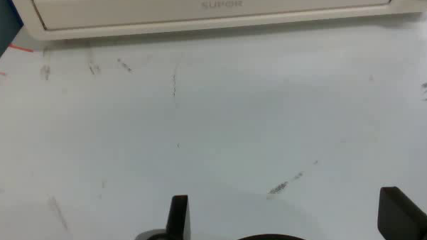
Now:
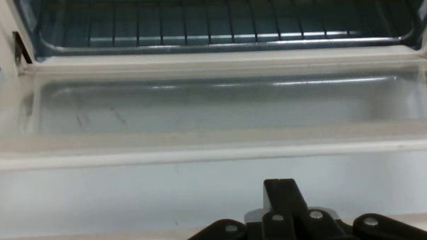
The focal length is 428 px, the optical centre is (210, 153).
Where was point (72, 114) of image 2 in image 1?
[86, 64]
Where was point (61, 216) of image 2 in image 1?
[83, 145]
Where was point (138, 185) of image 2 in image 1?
[146, 119]
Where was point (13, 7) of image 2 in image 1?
out of view
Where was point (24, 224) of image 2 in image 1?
[54, 153]
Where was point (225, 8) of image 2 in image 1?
out of view
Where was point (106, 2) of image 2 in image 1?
out of view
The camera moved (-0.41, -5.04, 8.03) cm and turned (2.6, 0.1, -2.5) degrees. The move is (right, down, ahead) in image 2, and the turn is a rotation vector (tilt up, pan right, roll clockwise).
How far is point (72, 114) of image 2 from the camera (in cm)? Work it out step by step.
Match in image 1: (86, 64)
Lens distortion: small
With the camera's turn undone = (86, 64) rotated by (-2.6, -0.1, 2.5) degrees = (90, 79)
Parallax in y = 79 − 114 = -35 px
Pixels from centre = 79 − 153 = -74 px
Depth = (focal length × move down − pixels from centre × move ahead) / parallax = (428 × (-5.04) − (-74) × 8.03) / (-35) = (-2157.12 − (-594.22)) / (-35) = -1562.9 / (-35) = 44.7 cm
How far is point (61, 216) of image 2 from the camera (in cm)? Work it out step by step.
Match in image 1: (83, 145)
Lens distortion: small
With the camera's turn undone = (83, 145) rotated by (-2.6, -0.1, 2.5) degrees = (82, 159)
Parallax in y = 159 − 216 = -57 px
Pixels from centre = 159 − 153 = 6 px
Depth = (focal length × move down − pixels from centre × move ahead) / parallax = (428 × (-5.04) − 6 × 8.03) / (-57) = (-2157.12 − 48.18) / (-57) = -2205.3 / (-57) = 38.7 cm
